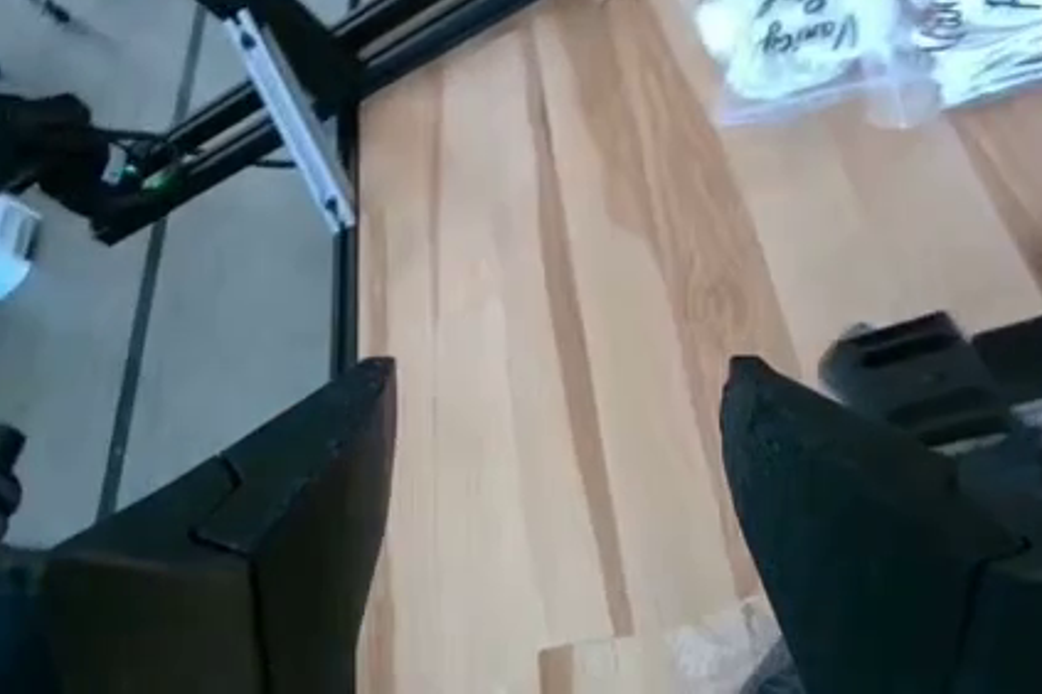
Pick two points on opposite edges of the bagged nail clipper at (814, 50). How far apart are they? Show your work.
True size: about 8.4 cm
Edges: (723, 81), (905, 21)
Size in the image = sqrt((905 - 723)^2 + (81 - 21)^2) = 192 px
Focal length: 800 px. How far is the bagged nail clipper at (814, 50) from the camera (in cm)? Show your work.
Distance from the camera = focal length * true size / size in the image = 800 * 8.4 / 192 = 35.0 cm
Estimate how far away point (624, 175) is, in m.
0.412
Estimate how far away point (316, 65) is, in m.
0.545
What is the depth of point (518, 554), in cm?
35.1
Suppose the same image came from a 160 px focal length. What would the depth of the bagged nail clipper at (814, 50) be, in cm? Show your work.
Distance from the camera = focal length * true size / size in the image = 160 * 8.4 / 192 = 7.0 cm
